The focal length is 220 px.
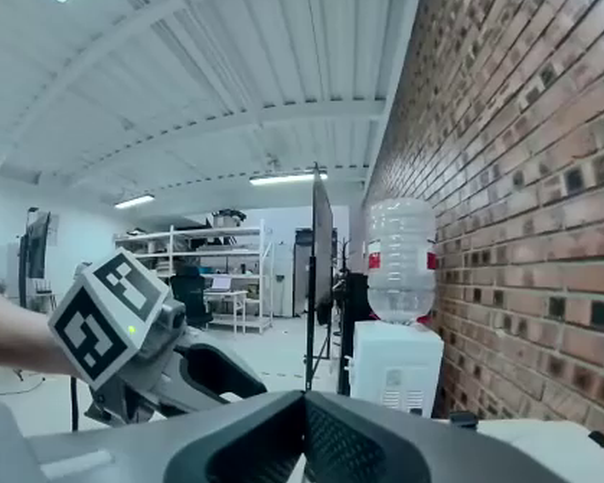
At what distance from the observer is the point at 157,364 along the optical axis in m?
0.134

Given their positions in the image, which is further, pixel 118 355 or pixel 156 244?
pixel 156 244

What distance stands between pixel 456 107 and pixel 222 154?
3.258m

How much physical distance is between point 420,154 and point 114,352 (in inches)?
55.99

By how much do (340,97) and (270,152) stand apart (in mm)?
1425

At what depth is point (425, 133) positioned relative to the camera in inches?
41.06

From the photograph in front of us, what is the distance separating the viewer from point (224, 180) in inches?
159.06

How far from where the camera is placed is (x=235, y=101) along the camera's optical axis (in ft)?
7.388

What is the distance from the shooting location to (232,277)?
346.3 centimetres

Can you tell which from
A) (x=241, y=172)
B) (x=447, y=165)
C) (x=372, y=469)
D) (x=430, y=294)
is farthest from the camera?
(x=241, y=172)

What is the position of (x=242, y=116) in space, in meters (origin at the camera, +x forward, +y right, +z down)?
(2.440, -0.686, -1.496)

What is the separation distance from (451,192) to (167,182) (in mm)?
4672

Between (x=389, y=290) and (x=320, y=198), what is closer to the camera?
(x=389, y=290)

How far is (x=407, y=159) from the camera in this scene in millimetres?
1393

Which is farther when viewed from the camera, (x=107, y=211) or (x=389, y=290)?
(x=107, y=211)

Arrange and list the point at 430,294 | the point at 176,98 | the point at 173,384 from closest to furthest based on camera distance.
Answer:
1. the point at 173,384
2. the point at 430,294
3. the point at 176,98

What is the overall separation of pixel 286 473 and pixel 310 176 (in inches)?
131.40

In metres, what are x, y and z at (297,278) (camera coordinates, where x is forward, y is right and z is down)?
(4.718, -0.096, 0.817)

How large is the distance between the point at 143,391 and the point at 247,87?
259.7cm

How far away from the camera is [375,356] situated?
60.7cm

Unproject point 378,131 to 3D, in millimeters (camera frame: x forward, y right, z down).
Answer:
(2325, 840, -1253)

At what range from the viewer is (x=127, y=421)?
10.4 cm

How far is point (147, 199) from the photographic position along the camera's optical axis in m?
3.793
